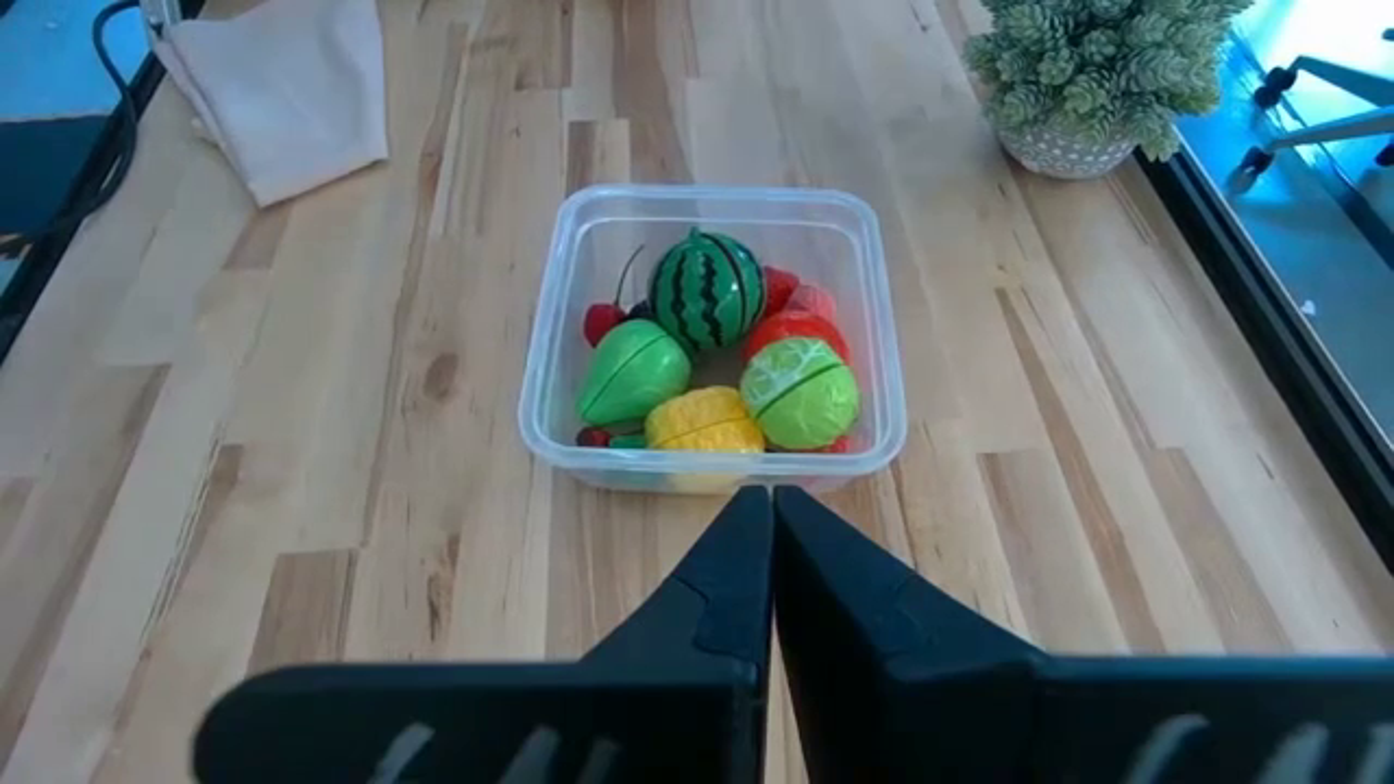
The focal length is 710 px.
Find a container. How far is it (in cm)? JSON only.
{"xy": [811, 231], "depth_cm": 40.1}
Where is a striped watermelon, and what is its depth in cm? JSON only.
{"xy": [708, 282], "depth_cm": 36.9}
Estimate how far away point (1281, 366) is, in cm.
39.7
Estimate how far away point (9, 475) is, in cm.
36.2
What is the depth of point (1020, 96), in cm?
42.3
